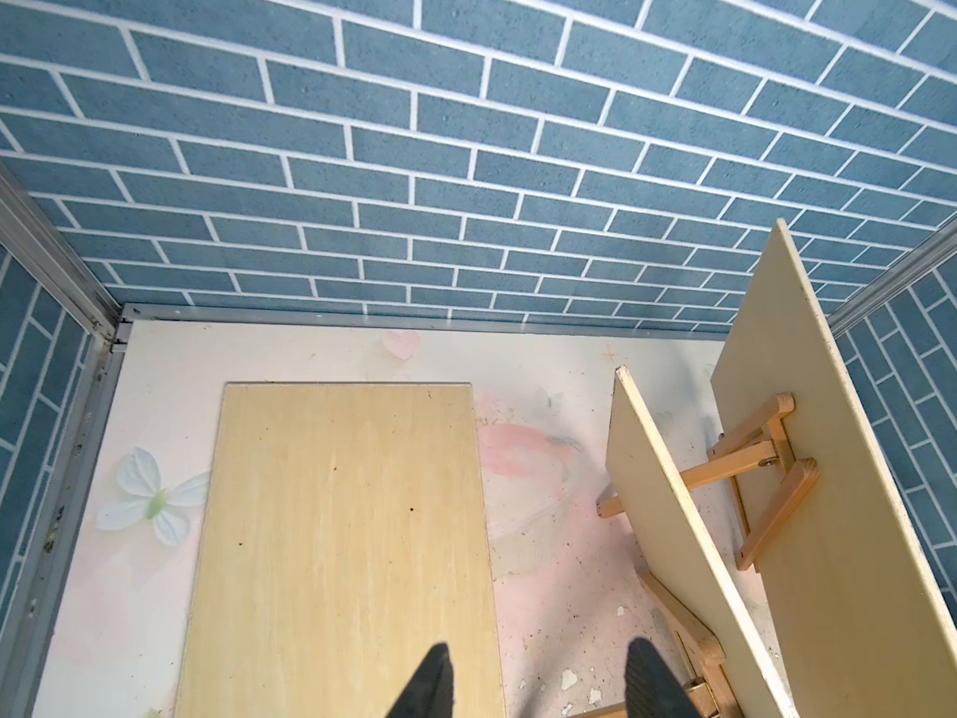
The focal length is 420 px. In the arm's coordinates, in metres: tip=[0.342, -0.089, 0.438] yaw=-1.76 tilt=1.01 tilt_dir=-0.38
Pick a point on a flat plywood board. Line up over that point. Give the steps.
Flat plywood board: at (340, 556)
Where the gripper would land: (420, 658)
Error right in the image ≈ -0.099 m
Error up in the image ≈ 0.092 m
Image right, in the arm's axes = (cos(yaw), sin(yaw)) = (cos(-1.76), sin(-1.76)) = (-0.188, -0.982)
Image up, in the arm's axes = (-sin(yaw), cos(yaw)) = (0.982, -0.188)
Move = error right × image right + error up × image up = -0.099 × (-0.188, -0.982) + 0.092 × (0.982, -0.188) = (0.109, 0.080) m
Goal = tip + move = (0.342, -0.089) + (0.109, 0.080) = (0.451, -0.009) m
Length of the move = √(0.109² + 0.080²) = 0.135 m
Already lined up (within 0.02 m)? 0.135 ≥ 0.02, so no
